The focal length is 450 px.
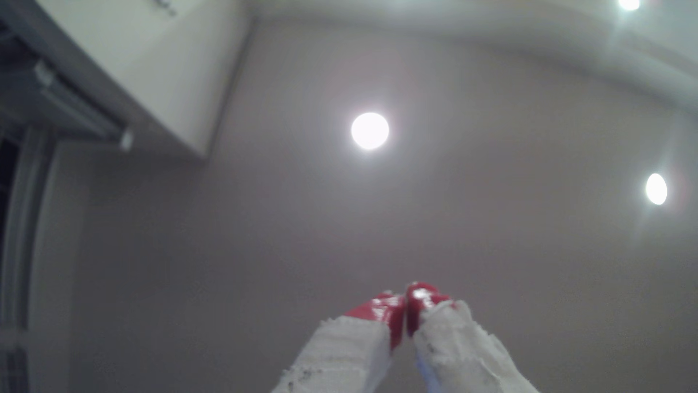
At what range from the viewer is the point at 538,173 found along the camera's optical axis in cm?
93.6

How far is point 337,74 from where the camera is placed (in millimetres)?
967

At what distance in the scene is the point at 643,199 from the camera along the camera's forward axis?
3.065ft

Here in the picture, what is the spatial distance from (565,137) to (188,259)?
2.940 feet

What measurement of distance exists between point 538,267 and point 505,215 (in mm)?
136

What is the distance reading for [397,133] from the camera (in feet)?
3.107

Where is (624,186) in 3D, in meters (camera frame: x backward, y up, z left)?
(-0.937, 0.046, -0.636)

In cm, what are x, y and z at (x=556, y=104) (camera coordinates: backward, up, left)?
(-97.0, 24.4, -45.4)

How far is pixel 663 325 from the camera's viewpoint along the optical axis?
878mm

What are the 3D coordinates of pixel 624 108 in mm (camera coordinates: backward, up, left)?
(-978, 257, -681)

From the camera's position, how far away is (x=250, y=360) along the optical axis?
2.821 ft

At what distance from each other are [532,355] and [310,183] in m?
0.604

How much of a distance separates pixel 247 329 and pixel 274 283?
0.115 metres

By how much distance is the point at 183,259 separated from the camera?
89.9 cm

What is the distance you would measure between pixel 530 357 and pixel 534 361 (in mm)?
16

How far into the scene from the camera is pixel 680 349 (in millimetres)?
866

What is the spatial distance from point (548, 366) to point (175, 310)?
2.718ft

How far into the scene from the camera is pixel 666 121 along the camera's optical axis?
3.205 ft
